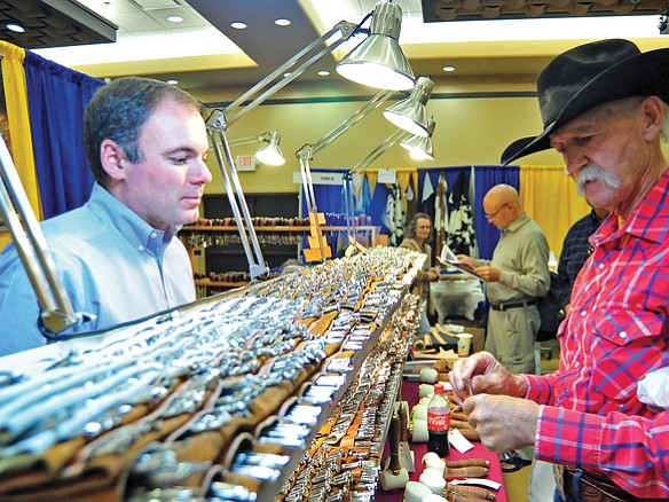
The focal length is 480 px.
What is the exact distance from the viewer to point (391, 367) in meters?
2.40

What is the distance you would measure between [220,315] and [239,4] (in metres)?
4.78

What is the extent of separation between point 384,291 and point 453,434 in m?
1.38

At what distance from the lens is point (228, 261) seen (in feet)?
30.2

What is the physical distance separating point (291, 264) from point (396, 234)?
525 cm

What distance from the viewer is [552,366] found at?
7.33 metres

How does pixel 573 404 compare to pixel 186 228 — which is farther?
pixel 186 228

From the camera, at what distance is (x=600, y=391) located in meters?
1.41

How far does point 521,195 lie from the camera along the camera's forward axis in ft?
25.8

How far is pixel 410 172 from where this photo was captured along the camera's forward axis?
805 cm

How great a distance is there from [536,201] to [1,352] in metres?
7.94

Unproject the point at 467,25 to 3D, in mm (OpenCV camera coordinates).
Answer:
(1933, -3254, 6893)

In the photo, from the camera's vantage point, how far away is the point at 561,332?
70.4 inches

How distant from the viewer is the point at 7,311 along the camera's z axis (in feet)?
4.10

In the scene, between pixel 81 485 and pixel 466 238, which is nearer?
pixel 81 485

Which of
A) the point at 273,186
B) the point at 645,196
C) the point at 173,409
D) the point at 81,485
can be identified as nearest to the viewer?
the point at 81,485

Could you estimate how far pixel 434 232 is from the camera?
316 inches

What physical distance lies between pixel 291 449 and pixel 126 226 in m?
1.24

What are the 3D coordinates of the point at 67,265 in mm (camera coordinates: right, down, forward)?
(-756, 41, 1398)

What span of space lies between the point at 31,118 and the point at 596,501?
3.55m

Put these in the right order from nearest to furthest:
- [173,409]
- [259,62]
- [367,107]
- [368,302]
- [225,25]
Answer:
[173,409]
[368,302]
[367,107]
[225,25]
[259,62]

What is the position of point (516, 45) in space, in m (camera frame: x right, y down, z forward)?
(2.59, -2.93, 6.76)

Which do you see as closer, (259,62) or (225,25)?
(225,25)
